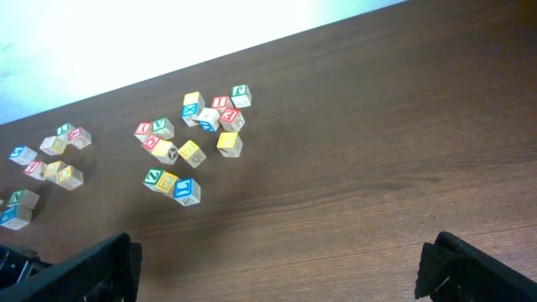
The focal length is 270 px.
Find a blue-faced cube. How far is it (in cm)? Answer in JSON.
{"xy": [187, 190], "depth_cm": 41.7}
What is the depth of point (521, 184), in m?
0.328
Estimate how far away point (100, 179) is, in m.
0.525
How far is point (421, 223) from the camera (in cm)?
33.3
